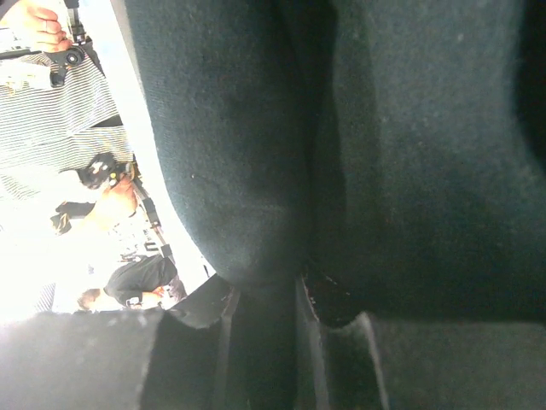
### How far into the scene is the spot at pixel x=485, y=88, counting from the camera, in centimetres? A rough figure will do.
7 centimetres

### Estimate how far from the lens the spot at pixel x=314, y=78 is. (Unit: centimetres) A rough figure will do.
11 centimetres

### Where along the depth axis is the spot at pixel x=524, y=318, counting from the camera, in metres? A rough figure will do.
0.08 metres

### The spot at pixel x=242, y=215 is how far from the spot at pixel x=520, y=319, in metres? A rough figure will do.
0.08 metres

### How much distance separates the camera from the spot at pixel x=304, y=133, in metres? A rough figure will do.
0.11 metres

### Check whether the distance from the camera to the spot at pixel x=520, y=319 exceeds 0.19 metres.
no

